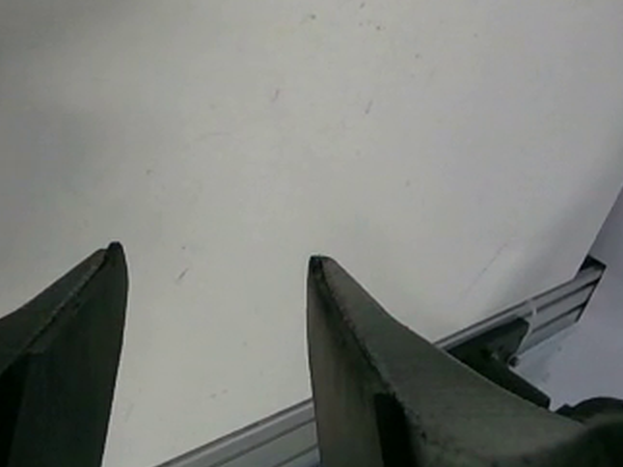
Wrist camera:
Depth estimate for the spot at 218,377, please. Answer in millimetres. approx. 349 millimetres
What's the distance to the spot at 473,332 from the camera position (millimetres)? approx. 596 millimetres
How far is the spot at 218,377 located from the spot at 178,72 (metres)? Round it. approx. 0.17 metres
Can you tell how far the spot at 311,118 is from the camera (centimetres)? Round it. approx. 30 centimetres
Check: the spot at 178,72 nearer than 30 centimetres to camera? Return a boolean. true
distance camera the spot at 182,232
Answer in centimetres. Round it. approx. 28 centimetres
